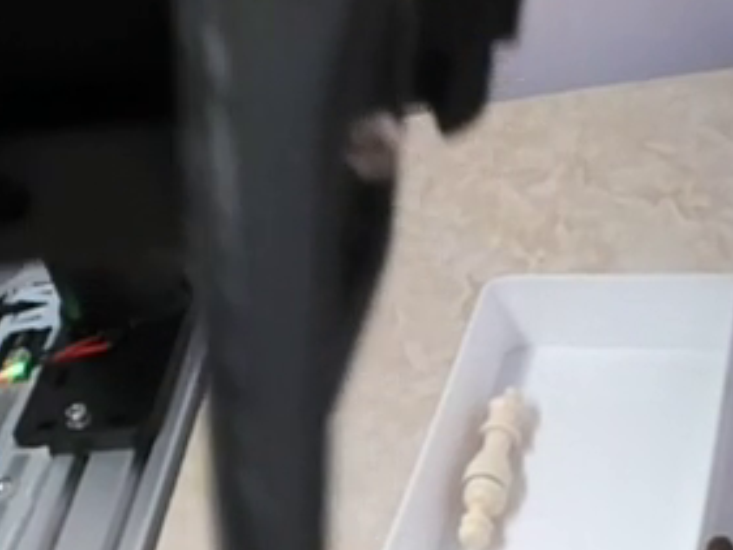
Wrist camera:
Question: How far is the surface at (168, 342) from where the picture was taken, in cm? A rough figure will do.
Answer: 63

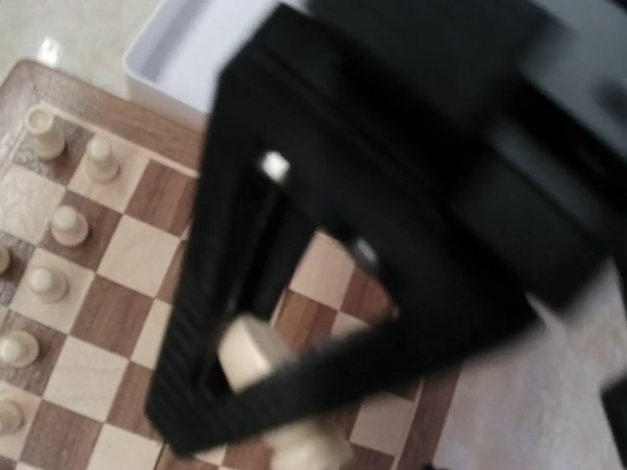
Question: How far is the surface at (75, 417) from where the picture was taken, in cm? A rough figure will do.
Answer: 20

